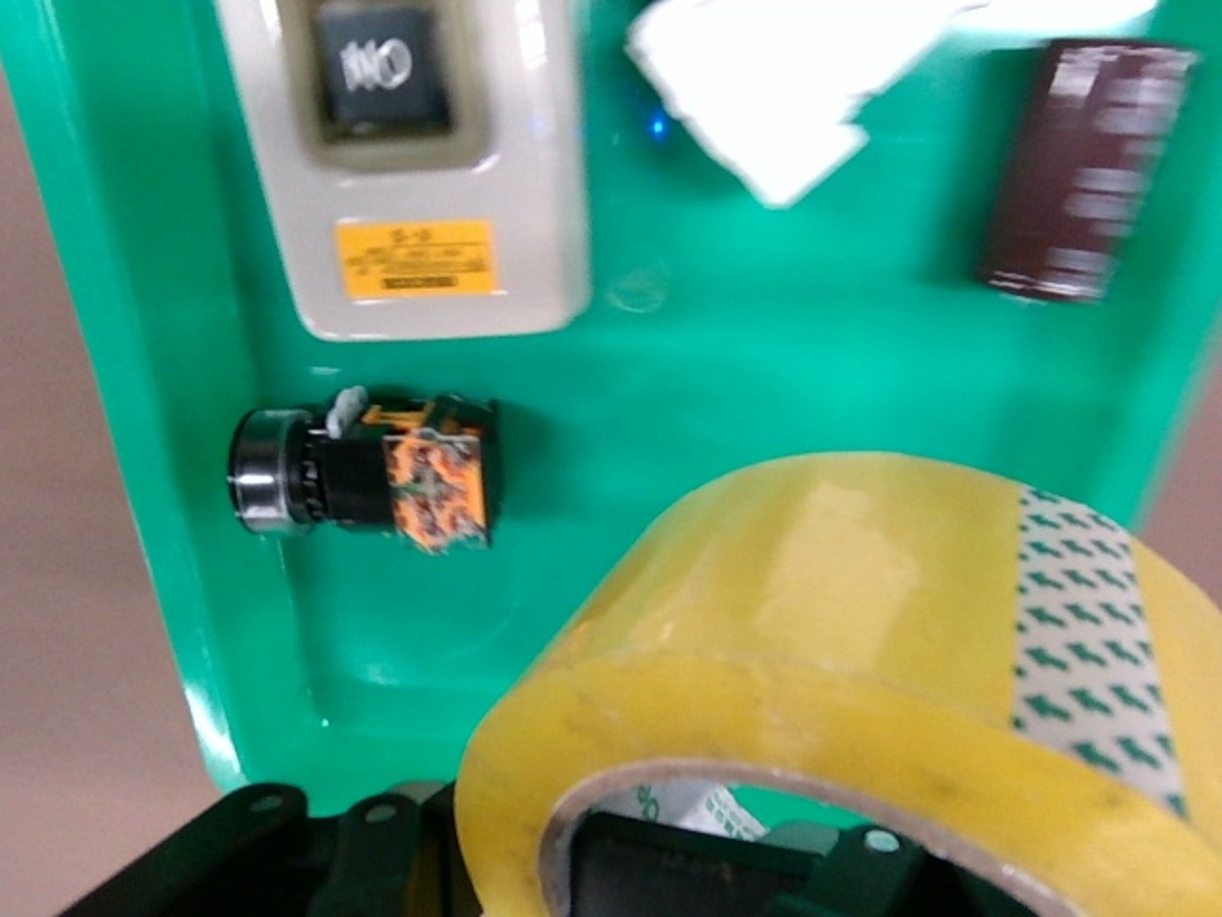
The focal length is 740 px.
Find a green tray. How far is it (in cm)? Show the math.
Location: (749, 335)
Edge pixels: (105, 405), (1184, 405)
Size in pixels = 1184 - 105 = 1079 px
Real size ~ 26.0 cm
Distance = focal length * real size / size in pixels = 740 * 26.0 / 1079 = 17.8 cm
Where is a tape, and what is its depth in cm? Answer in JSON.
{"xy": [930, 648], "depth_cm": 6.5}
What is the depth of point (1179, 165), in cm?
15.8
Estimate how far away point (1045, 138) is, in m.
0.157
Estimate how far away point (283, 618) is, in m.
0.241
